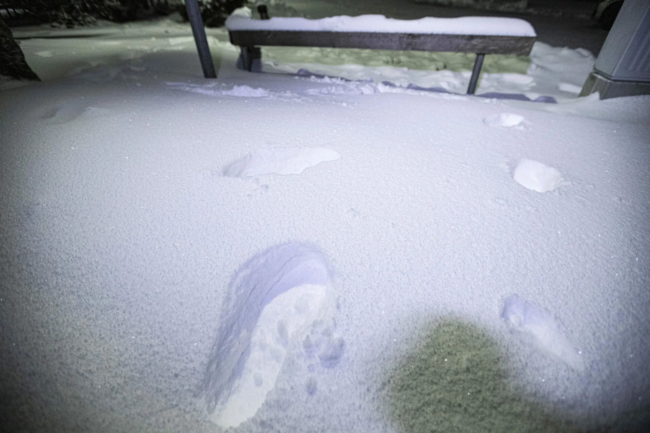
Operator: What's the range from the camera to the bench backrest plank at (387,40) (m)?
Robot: 1.830 m
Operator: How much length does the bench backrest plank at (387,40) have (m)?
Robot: 1.760 m
